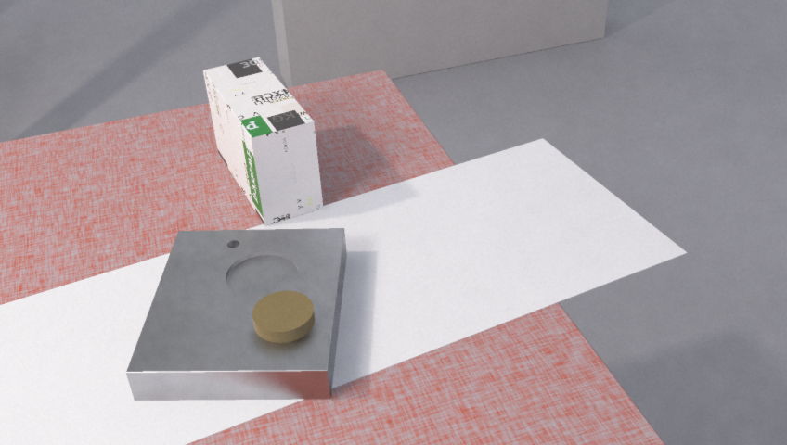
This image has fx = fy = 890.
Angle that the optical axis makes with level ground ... 36°
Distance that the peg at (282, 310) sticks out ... 10 mm
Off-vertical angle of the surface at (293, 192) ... 0°
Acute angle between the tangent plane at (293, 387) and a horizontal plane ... 90°
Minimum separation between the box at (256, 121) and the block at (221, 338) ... 41 mm
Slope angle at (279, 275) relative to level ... 0°
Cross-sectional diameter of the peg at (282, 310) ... 43 mm
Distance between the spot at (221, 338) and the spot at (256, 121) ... 203 mm
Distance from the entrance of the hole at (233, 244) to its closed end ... 5 mm
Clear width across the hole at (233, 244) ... 10 mm
